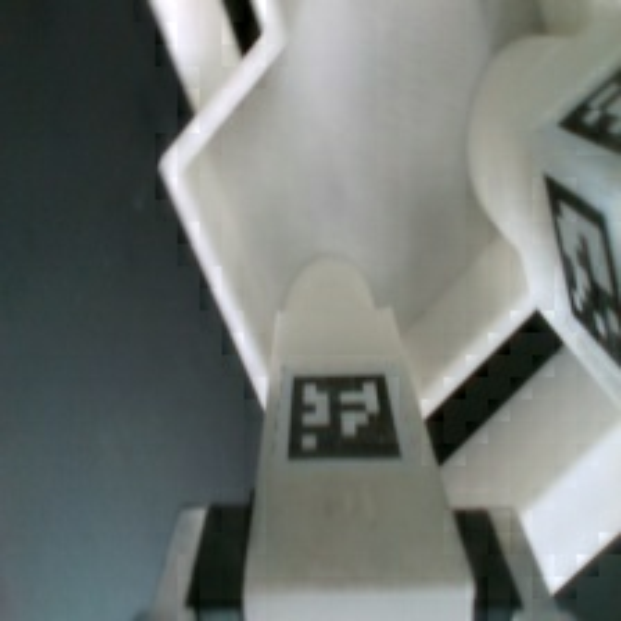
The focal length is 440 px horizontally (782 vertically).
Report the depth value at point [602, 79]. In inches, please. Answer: approximately 3.3 inches
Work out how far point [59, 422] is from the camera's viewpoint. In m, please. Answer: approximately 0.152 metres
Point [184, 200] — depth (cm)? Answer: approximately 11.0 centimetres
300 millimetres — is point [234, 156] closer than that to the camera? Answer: yes
